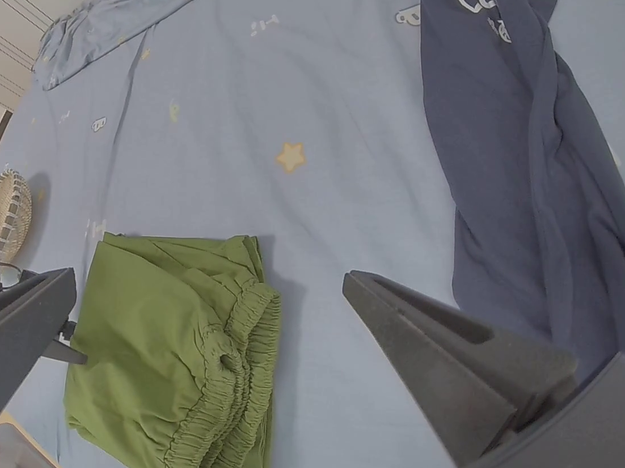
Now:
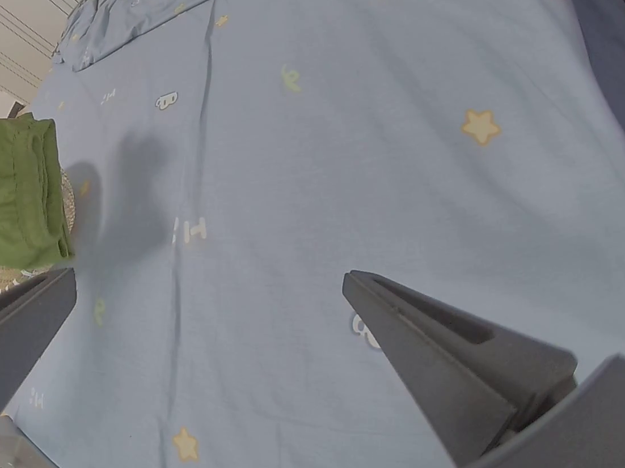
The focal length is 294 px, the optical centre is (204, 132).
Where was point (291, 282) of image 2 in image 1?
hidden
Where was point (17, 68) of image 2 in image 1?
[4, 81]
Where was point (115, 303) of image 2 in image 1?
hidden
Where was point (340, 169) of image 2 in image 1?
[185, 187]
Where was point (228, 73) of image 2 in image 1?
[139, 103]
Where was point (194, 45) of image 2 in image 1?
[124, 76]
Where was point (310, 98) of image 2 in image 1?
[181, 128]
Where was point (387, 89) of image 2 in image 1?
[230, 122]
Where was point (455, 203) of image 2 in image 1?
[252, 220]
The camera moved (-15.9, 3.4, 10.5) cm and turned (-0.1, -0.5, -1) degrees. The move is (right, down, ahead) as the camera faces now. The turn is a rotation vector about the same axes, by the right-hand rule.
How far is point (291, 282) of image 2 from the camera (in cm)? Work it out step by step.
In image 1: hidden, so can't triangulate
Estimated depth ≈ 25.2 cm
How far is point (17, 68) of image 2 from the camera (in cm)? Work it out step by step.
In image 1: (4, 81)
Lens distortion: too large to triangulate
Estimated depth ≈ 182.2 cm
